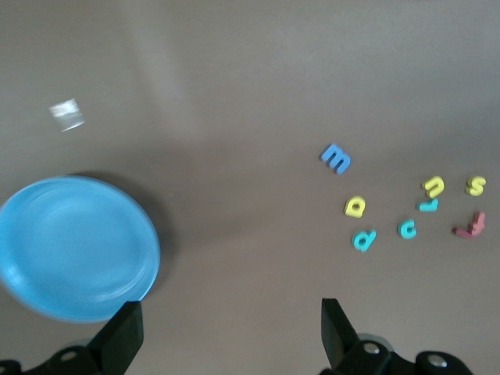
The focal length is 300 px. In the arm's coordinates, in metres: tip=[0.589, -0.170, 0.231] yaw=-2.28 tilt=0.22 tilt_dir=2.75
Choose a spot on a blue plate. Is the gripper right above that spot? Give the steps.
Blue plate: pixel (80, 248)
Spot straight below the gripper: (231, 185)
Offset right in the image ≈ -0.201 m
Offset up in the image ≈ -0.075 m
Image right, in the arm's axes = (cos(yaw), sin(yaw)) = (cos(-2.28), sin(-2.28)) = (-0.651, -0.759)
Image up, in the arm's axes = (-sin(yaw), cos(yaw)) = (0.759, -0.651)
Move = offset right * image right + offset up * image up = -0.201 * (-0.651, -0.759) + (-0.075) * (0.759, -0.651) = (0.074, 0.201) m
Goal = tip + move = (0.589, -0.170) + (0.074, 0.201) = (0.663, 0.031) m
Distance to move = sqrt(0.074^2 + 0.201^2) = 0.214 m
Lined up (within 0.02 m)? 0.214 >= 0.02, so no
